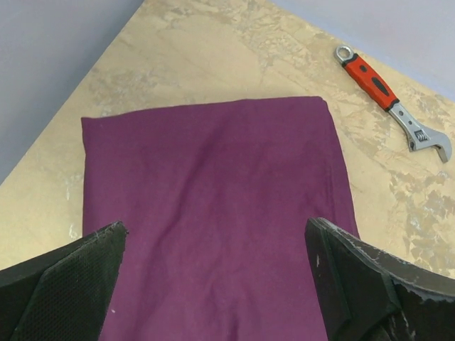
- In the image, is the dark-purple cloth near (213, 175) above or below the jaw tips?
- Above.
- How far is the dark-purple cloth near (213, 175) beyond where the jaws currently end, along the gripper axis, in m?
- 0.155m forward.
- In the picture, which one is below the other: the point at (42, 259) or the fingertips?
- The point at (42, 259).
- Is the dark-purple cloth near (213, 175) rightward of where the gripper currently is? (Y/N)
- N
